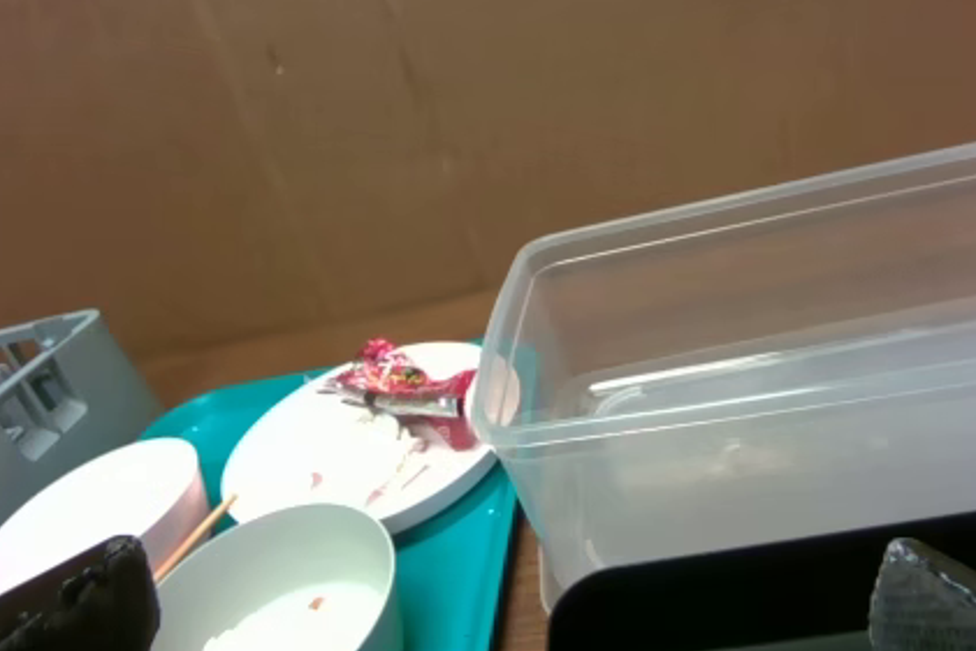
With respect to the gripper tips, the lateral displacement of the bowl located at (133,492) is 23.2 centimetres to the left.
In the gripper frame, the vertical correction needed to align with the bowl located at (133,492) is 22.4 centimetres down.
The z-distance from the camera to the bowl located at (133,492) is 45.7 centimetres.
